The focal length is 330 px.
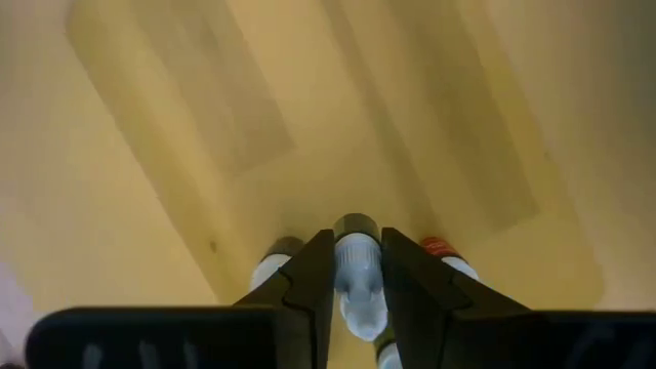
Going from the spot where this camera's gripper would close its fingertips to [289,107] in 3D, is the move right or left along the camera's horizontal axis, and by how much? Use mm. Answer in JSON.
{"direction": "left", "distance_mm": 28}

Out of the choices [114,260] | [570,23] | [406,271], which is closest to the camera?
[406,271]

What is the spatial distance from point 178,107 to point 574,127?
0.17 m

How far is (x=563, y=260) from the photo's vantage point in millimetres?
151

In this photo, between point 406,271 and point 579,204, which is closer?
point 406,271

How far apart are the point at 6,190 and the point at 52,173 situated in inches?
0.97

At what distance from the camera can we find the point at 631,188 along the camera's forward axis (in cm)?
14.6

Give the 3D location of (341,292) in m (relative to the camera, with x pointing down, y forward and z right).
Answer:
(0.029, 0.092, 0.003)

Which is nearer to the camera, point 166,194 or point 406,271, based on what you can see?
point 406,271

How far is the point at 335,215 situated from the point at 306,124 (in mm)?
43

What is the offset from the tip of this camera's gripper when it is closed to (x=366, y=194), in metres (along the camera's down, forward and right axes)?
(-0.016, 0.040, 0.006)

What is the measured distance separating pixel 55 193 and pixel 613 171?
255mm

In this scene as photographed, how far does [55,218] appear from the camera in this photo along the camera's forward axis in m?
0.16

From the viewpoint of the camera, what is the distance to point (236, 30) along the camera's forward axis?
142 mm

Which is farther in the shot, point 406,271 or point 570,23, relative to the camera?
point 570,23

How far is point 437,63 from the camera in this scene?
14.1cm

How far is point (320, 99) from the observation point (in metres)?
0.14

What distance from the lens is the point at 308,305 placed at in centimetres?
6.0

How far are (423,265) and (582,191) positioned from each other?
0.12 metres

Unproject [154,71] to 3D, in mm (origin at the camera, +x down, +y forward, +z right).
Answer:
(-51, 145, -78)

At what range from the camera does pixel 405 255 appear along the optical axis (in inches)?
3.33

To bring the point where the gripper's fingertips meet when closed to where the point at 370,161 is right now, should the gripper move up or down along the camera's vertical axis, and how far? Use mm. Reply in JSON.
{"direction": "up", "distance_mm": 31}

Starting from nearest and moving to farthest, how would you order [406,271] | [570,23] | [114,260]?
[406,271]
[570,23]
[114,260]

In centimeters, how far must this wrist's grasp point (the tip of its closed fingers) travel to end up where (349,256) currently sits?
1.7

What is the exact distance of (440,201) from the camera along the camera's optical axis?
0.15 m

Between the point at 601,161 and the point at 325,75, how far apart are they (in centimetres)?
12.7

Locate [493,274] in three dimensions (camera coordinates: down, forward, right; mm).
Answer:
(40, 153, 76)
